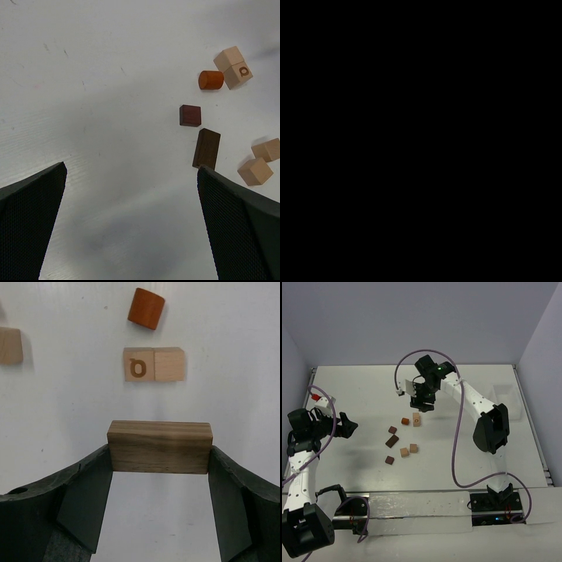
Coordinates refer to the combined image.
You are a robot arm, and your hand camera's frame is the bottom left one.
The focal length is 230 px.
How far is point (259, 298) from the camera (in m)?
0.24
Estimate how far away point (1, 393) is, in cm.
24.7
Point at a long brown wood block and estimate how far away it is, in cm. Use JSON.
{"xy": [160, 446], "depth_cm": 13.2}
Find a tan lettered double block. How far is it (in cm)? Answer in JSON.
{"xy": [154, 364], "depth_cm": 22.7}
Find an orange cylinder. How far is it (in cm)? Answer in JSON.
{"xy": [146, 308], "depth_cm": 20.7}
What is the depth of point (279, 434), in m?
0.32
